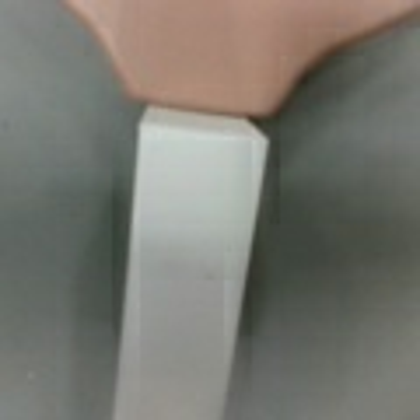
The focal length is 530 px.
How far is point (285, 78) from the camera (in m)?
0.10
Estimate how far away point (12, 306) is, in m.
0.13
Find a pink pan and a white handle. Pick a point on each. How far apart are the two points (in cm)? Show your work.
Pink pan: pixel (218, 47), depth ≈ 10.1 cm
White handle: pixel (194, 271), depth ≈ 9.0 cm
Difference in the image plane ≈ 4.2 cm
Depth difference = 10.1 − 9.0 = 1.1 cm
Total distance = √(difference in the image plane² + depth difference²) = √(4.2² + 1.1²) = 4.3 cm
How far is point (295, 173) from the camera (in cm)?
12.8
